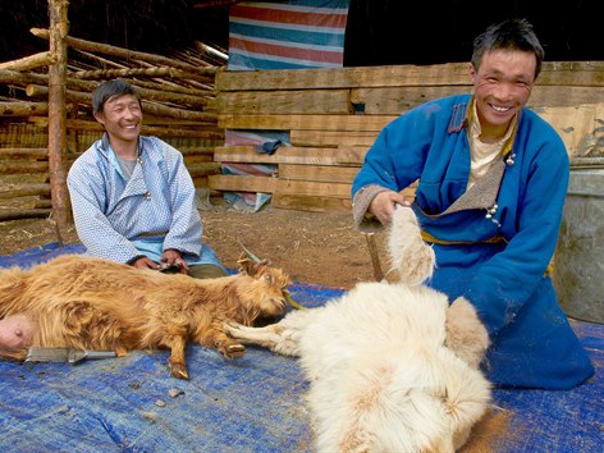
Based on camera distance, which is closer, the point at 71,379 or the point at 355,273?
the point at 71,379

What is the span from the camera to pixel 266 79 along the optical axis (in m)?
8.13

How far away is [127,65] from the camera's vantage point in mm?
9160

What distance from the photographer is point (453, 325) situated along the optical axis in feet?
6.39

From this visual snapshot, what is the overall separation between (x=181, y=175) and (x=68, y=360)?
1.61m

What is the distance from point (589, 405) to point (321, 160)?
5935 millimetres

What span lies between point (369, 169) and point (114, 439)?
4.67ft

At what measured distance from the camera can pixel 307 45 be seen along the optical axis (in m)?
7.88

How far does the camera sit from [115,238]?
10.9 ft

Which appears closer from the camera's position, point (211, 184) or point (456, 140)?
point (456, 140)

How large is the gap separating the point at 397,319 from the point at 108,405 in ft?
3.63

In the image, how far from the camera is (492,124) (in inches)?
88.3

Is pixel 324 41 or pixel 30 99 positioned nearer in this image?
pixel 324 41

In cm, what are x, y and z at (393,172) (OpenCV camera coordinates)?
(40, -24, 246)

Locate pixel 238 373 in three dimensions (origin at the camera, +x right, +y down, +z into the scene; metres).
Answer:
(-0.27, 0.62, 2.38)

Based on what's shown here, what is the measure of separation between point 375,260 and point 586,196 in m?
1.94

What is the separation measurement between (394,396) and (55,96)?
244 inches

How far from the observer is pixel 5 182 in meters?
10.1

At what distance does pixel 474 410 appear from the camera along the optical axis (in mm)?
1767

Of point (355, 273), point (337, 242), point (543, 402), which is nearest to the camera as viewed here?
point (543, 402)

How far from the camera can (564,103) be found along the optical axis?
20.3 feet

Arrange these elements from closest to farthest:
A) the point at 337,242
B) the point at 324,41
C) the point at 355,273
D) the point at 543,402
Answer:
the point at 543,402, the point at 355,273, the point at 337,242, the point at 324,41

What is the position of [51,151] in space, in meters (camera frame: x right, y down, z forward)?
(-2.92, -0.87, 6.72)
